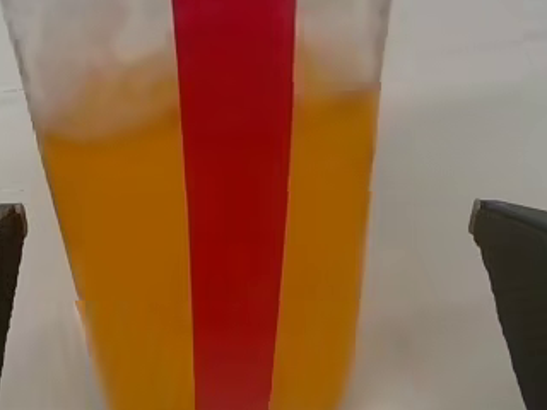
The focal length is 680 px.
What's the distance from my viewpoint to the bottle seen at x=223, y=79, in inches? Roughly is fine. ~3 in
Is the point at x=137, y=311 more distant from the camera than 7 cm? yes
